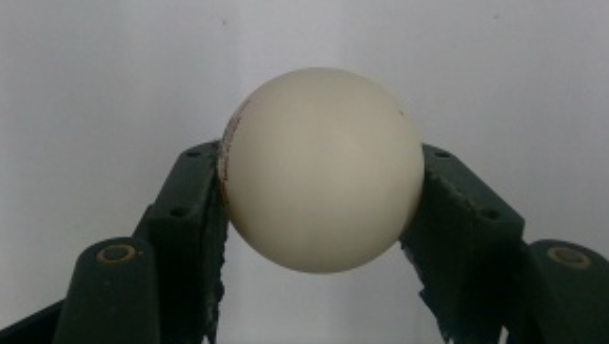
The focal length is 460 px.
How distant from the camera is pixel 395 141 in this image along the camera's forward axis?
76 millimetres

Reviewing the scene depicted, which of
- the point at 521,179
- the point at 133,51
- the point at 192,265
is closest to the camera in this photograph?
the point at 192,265

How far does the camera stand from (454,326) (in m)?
0.069

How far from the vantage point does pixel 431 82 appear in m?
0.221

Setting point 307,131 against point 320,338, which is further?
point 320,338

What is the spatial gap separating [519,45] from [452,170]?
0.169 meters

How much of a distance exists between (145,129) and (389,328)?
0.167 m

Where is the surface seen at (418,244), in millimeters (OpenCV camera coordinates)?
(20, 13, 83)

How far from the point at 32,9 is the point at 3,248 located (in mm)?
125

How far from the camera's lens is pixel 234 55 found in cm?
21.3

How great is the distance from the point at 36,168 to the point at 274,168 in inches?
7.85

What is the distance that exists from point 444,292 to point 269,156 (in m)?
0.034

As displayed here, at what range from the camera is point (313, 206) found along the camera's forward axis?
0.071m

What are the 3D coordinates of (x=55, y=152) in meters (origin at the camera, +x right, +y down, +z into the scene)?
(-0.125, -0.010, 0.220)

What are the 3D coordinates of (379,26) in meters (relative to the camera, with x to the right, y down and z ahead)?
(0.035, -0.068, 0.213)

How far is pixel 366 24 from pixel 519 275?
170mm

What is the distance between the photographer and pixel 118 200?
228 millimetres

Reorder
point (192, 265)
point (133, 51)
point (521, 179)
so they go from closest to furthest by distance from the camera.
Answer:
point (192, 265) < point (133, 51) < point (521, 179)

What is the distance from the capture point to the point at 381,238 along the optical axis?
0.251 feet

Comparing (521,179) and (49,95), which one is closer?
(49,95)

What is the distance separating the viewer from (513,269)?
66 millimetres

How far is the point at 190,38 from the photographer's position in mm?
209
